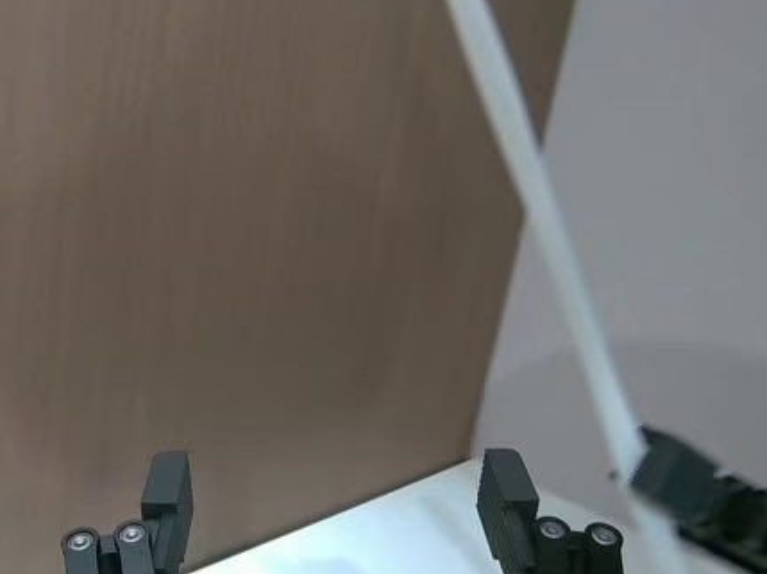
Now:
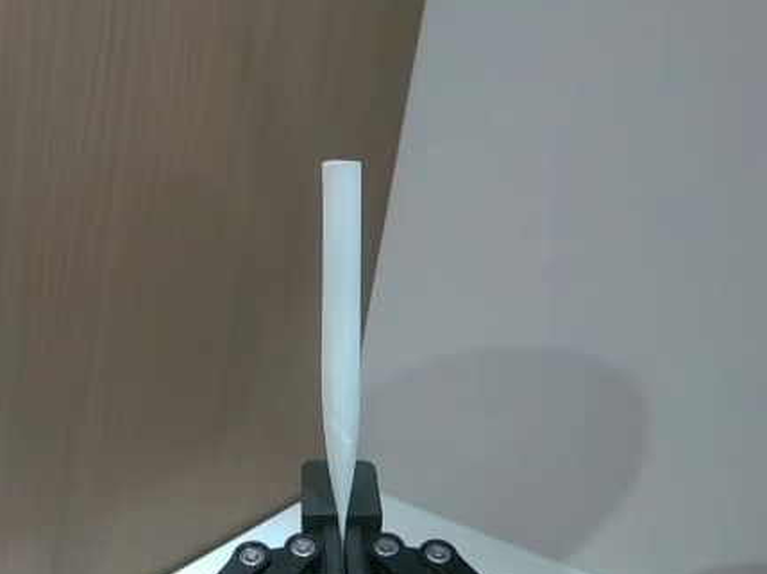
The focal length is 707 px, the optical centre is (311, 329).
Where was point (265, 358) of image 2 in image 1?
[406, 332]
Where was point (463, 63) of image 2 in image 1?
[615, 51]
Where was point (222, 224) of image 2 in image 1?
[373, 202]
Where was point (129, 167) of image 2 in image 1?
[296, 145]
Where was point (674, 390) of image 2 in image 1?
out of view
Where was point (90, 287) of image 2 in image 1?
[257, 250]
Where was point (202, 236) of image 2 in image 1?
[355, 212]
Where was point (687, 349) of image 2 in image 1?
out of view
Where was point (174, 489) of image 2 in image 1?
[317, 444]
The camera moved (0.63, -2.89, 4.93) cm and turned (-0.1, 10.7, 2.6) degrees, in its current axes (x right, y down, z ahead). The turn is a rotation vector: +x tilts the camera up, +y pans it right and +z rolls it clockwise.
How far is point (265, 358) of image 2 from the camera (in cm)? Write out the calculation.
Same point in image 1: (406, 332)
Lens distortion: small
With the camera's turn undone = (406, 332) rotated by (0.1, -10.7, -2.6) degrees = (273, 329)
Parallax in y = 329 − 358 = -29 px
Pixels from centre = 329 − 329 = 0 px
Depth = (focal length × move down − pixels from centre × move ahead) ÷ parallax = (707 × (-2.89) − 0 × 4.93) ÷ (-29) = (-2043.23 − 0) ÷ (-29) = -2043.23 ÷ (-29) = 70.5 cm
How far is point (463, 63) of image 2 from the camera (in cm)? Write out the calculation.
Same point in image 1: (615, 51)
Lens distortion: small
With the camera's turn undone = (615, 51) rotated by (0.1, -10.7, -2.6) degrees = (457, 56)
Parallax in y = 56 − 63 = -7 px, too small to triangulate
Estimated depth ≈ 79.0 cm
